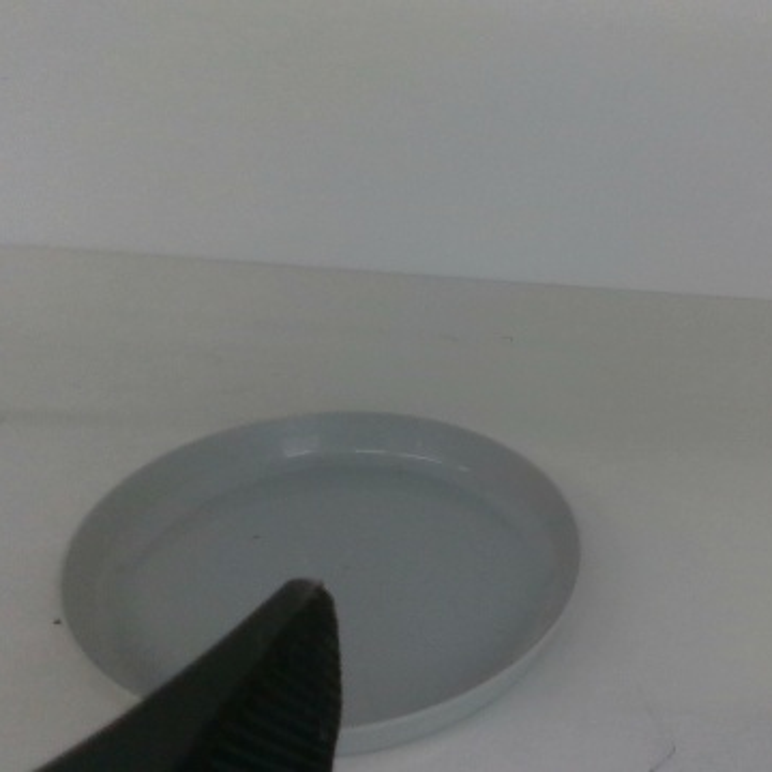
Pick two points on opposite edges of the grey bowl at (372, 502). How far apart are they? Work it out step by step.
Physical size ≈ 18.5 cm
Edge pixels: (100, 503), (547, 632)
Size in the image = √((547 − 100)² + (632 − 503)²) = 465 px
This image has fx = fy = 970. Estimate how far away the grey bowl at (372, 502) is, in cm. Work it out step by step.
Distance from the camera = focal length × physical size / size in the image = 970 × 18.5 / 465 = 38.6 cm
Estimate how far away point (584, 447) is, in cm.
48.2
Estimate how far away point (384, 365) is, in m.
0.538
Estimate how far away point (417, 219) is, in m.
0.636
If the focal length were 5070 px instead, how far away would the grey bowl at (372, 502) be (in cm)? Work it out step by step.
Distance from the camera = focal length × physical size / size in the image = 5070 × 18.5 / 465 = 201.7 cm
